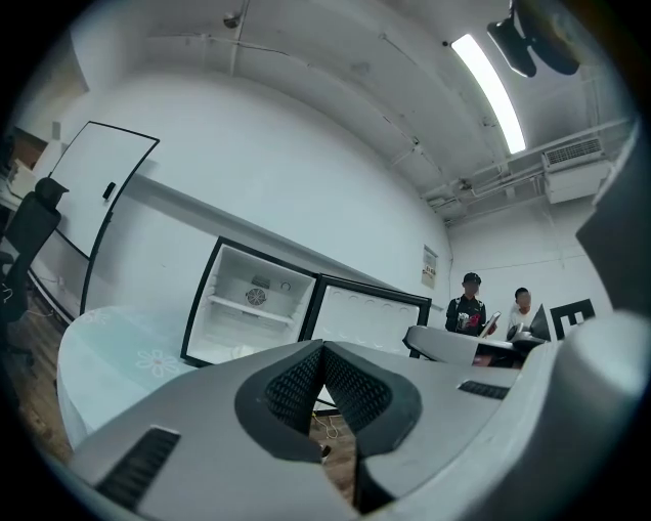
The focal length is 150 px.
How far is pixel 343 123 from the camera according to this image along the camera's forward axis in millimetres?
1469

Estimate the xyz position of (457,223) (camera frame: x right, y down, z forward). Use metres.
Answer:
(2.395, -0.677, 2.276)

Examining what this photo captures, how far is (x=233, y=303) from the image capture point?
53.7cm

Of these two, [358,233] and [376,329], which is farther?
[358,233]

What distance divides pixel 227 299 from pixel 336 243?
0.875 metres

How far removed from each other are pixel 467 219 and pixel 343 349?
326.0 centimetres

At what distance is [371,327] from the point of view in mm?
487

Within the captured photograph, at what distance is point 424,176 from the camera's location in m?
1.771

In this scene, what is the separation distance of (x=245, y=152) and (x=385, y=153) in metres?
1.642

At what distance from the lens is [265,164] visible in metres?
1.046

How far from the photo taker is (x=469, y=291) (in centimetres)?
126.1

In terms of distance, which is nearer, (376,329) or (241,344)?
(376,329)

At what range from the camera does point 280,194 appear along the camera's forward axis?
1.079 metres

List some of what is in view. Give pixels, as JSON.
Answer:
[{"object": "long light strip", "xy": [491, 86]}]

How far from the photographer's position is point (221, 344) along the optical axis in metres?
0.551

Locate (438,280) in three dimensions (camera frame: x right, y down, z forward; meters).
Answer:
(1.682, 0.305, 1.989)

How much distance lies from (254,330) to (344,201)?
1213mm

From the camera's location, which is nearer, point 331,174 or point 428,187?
point 331,174
